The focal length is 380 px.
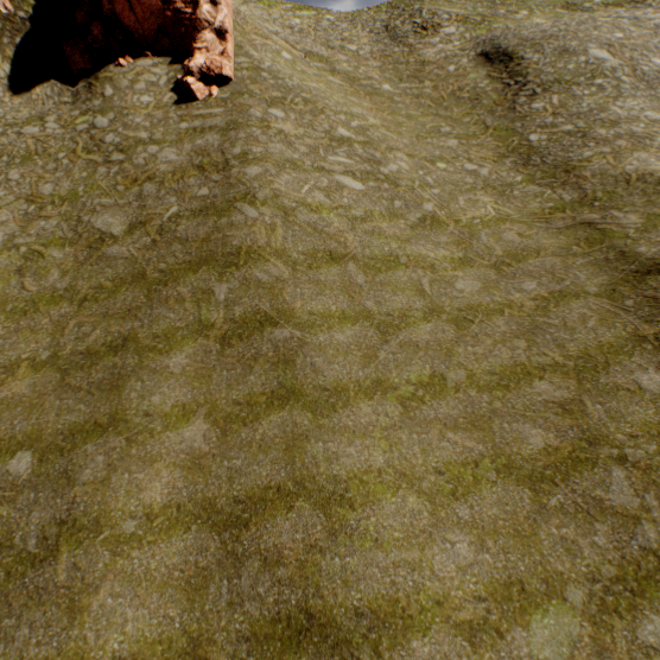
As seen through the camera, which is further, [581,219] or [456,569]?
[581,219]

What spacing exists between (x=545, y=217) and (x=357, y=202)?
386 inches

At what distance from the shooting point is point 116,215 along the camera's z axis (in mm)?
17819

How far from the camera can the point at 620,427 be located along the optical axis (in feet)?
39.6

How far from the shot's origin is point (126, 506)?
10992 mm

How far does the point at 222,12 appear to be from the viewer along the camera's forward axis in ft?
78.1

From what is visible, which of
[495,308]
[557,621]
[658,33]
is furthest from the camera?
[658,33]

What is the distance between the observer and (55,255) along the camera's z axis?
55.4 ft

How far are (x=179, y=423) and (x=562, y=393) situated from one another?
1279cm

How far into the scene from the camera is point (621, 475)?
1131 centimetres

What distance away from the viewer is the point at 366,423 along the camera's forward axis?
12393mm

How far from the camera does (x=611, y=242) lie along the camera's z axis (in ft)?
57.5

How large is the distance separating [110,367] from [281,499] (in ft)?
26.2

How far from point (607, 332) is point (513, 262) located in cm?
496

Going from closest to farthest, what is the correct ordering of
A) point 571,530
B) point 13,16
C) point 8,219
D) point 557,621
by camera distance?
point 557,621
point 571,530
point 8,219
point 13,16

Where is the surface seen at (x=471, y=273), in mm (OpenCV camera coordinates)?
(6291, -2531, 17165)

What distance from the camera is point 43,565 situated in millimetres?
10285

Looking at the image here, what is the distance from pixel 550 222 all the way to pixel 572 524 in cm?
1466

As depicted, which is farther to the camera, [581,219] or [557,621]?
[581,219]

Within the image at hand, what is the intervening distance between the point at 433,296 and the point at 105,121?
20.8m

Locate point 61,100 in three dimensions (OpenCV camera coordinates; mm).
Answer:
(-16426, -14027, 22359)

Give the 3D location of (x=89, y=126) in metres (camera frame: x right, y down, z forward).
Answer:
(-13.76, -11.65, 21.03)

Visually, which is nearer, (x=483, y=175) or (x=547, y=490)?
(x=547, y=490)
